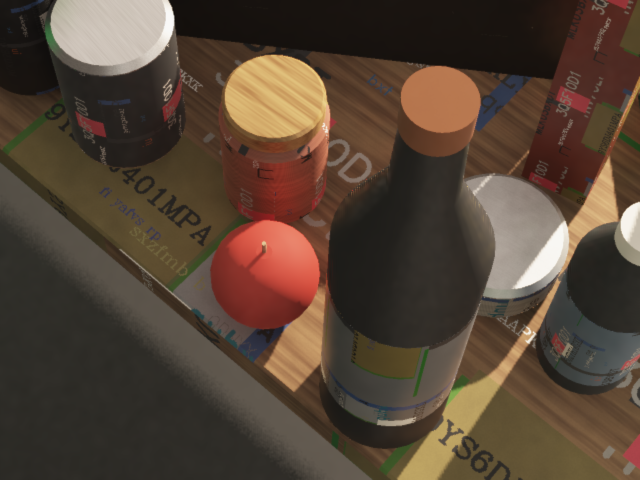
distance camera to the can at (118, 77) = 70.6 centimeters
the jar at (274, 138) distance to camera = 69.5 centimeters
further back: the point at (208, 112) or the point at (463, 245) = the point at (208, 112)
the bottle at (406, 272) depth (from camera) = 53.6 centimeters
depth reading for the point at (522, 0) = 77.1 centimeters
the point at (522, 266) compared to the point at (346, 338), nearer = the point at (346, 338)
